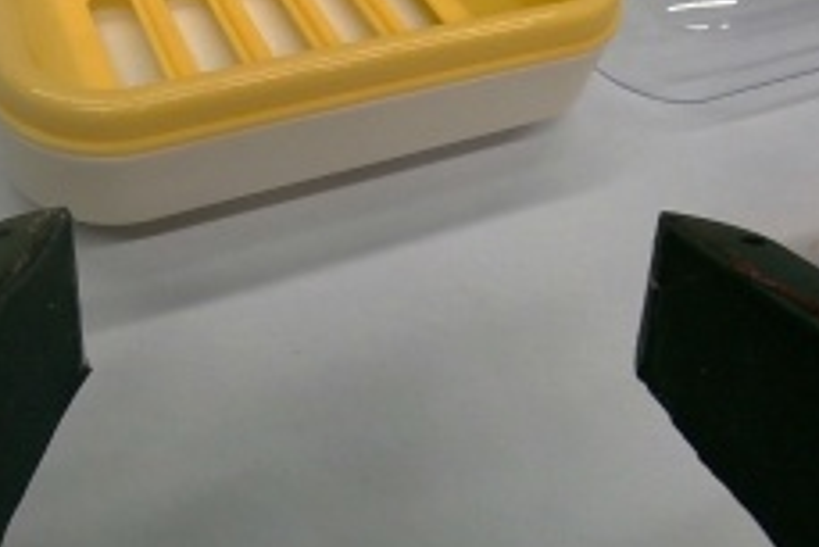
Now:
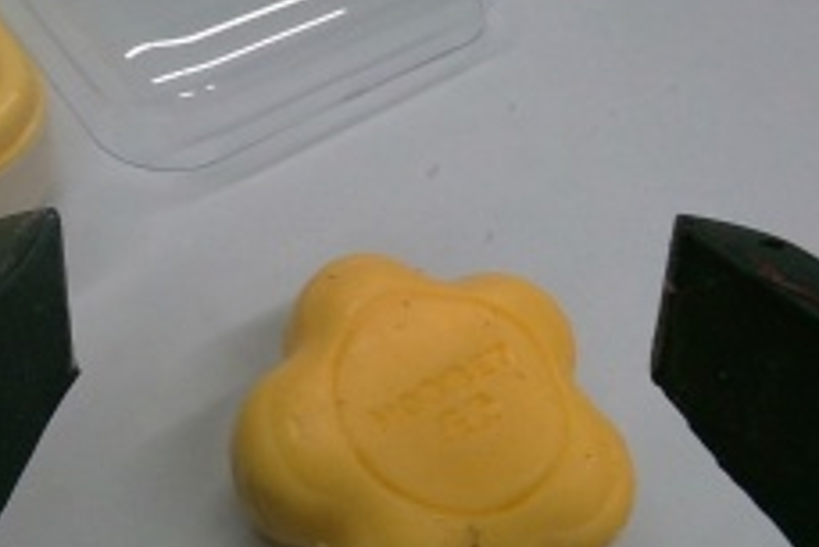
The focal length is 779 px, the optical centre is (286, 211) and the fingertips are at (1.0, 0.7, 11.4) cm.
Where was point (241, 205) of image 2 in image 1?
[739, 142]
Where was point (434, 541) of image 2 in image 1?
out of view
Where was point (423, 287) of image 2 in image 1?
out of view
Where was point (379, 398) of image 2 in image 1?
out of view
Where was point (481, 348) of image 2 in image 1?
out of view
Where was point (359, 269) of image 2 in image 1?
out of view
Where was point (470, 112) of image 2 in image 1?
out of view
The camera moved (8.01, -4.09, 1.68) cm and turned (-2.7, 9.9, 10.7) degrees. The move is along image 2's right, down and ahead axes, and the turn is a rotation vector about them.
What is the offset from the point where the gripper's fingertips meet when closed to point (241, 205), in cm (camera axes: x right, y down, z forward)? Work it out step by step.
In image 1: (739, 142)
Lens distortion: small
Corrected for the turn = (739, 142) rotated by (2.7, -9.9, -10.7) degrees = (555, 46)
Shift in x = 555 − 241 = 314 px
Pixels from centre = 555 − 286 = 269 px
Depth = (focal length × move right − pixels from centre × move ahead) / shift = (779 × 8.01 − 269 × 1.68) / 314 = (6239.79 − 451.92) / 314 = 5787.87 / 314 = 18.4 cm
Right of the camera = (x − centre x) × depth / focal length = (241 − 286) × 18.4 / 779 = -1.1 cm
Down from the camera = (y − centre y) × depth / focal length = (205 − 211) × 18.4 / 779 = -0.1 cm
From the fingertips = (right, down, depth) − fingertips = (-1.1, -0.1, 18.4) − (1.0, 0.7, 11.4) = (-2.1, -0.8, 7.0) cm
Is that point where the fingertips would close? no
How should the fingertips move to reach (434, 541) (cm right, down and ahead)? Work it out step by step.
In image 1: out of view, so can't triangulate
Depth ≈ 10.9 cm
Right of the camera = (x − centre x) × depth / focal length = (434 − 286) × 10.9 / 779 = 2.1 cm
Down from the camera = (y − centre y) × depth / focal length = (541 − 211) × 10.9 / 779 = 4.6 cm
From the fingertips = (right, down, depth) − fingertips = (2.1, 4.6, 10.9) − (1.0, 0.7, 11.4) = (1.1, 3.9, -0.5) cm
Is that point where the fingertips would close? no
